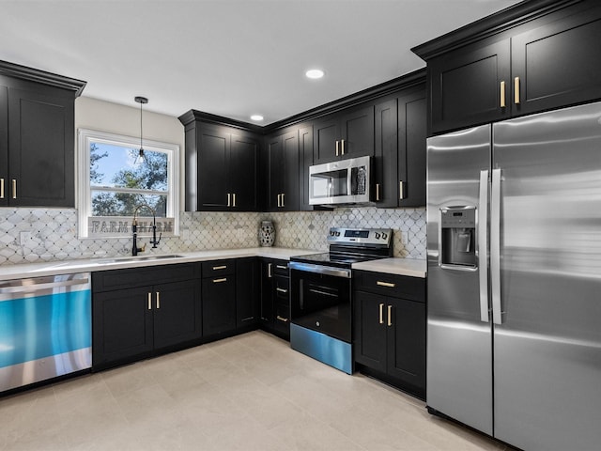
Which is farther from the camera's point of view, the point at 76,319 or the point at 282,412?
the point at 76,319

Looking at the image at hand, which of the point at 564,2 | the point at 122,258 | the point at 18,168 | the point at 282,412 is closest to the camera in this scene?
the point at 564,2

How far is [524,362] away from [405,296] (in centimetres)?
84

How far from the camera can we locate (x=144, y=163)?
384cm

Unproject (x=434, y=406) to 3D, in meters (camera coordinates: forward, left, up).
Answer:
(2.28, -0.91, -1.23)

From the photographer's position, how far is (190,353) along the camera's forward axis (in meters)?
3.36

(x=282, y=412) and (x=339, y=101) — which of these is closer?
(x=282, y=412)

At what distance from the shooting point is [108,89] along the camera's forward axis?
3148mm

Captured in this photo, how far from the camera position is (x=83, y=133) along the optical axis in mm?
3357

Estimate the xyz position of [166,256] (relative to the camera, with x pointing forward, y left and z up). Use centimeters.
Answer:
(363, 146, -34)

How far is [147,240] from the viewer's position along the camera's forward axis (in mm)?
3783

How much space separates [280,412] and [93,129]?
3209 mm

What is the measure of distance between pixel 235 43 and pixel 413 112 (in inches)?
60.5

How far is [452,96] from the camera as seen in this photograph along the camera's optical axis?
221 centimetres

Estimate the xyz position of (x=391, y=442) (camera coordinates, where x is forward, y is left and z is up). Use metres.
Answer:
(2.01, -0.55, -1.31)

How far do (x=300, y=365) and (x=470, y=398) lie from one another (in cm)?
148

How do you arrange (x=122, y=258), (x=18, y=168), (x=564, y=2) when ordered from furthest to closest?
(x=122, y=258), (x=18, y=168), (x=564, y=2)

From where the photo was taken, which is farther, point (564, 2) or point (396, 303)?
point (396, 303)

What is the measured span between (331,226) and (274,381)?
1884 mm

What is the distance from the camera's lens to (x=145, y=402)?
2.46 metres

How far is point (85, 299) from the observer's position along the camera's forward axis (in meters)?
2.83

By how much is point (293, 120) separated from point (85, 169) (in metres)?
2.28

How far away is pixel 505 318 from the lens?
1.92 metres
